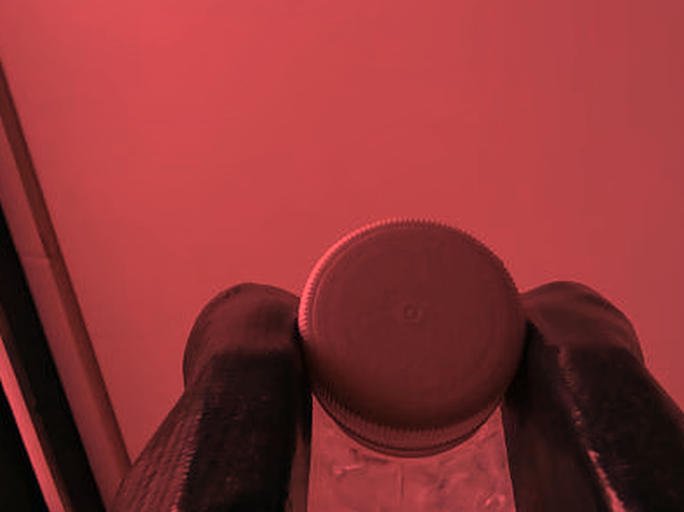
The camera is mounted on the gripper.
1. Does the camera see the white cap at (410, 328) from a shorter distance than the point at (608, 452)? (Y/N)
N
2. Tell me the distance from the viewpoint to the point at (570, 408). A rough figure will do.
0.07 m
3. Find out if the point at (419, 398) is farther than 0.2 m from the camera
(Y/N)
N
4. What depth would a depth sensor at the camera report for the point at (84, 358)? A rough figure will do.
0.66 m
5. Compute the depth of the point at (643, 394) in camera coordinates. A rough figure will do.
0.07 m
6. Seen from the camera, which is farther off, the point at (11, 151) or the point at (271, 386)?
the point at (11, 151)
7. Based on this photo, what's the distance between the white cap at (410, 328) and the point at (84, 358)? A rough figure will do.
0.63 m
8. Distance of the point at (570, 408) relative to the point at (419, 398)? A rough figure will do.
0.02 m
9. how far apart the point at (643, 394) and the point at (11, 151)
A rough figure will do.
0.63 m
